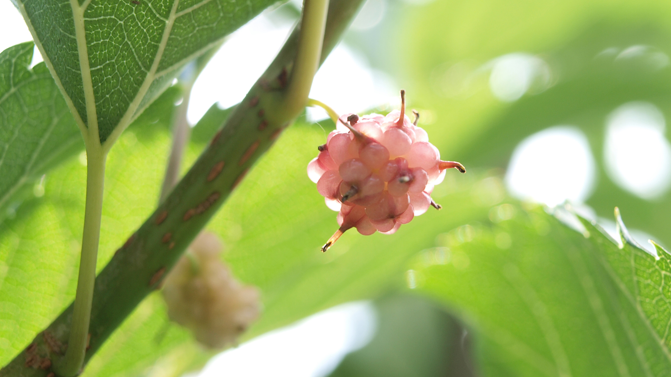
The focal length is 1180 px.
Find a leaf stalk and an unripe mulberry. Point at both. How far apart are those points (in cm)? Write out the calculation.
Leaf stalk: pixel (85, 262), depth ≈ 9.5 cm
Unripe mulberry: pixel (377, 173), depth ≈ 9.8 cm
Difference in the image plane ≈ 2.5 cm
Depth difference = 9.8 - 9.5 = 0.3 cm
Straight-line distance = sqrt(difference in the image plane^2 + depth difference^2) = sqrt(2.5^2 + 0.3^2) = 2.5 cm
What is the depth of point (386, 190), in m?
0.10
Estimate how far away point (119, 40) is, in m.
0.10
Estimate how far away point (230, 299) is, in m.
0.12
